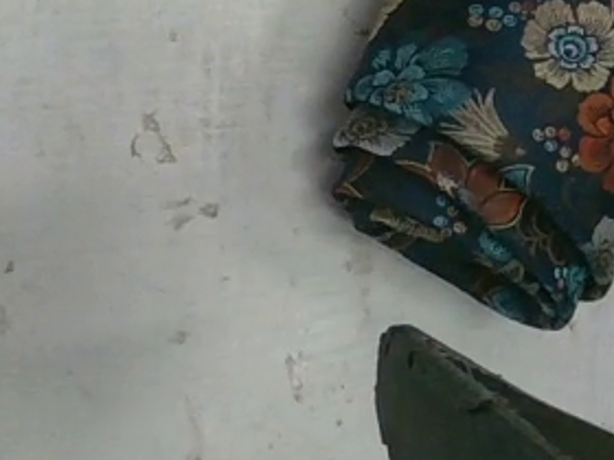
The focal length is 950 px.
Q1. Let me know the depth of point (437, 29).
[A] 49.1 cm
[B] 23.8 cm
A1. B

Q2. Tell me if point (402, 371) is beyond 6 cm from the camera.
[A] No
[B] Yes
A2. B

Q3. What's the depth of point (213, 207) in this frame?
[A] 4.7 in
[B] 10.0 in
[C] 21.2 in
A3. B

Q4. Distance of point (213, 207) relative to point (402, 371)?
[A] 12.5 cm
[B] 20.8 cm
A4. A

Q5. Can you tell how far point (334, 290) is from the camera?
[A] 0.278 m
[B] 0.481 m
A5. A

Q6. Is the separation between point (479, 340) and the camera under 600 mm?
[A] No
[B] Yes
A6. B

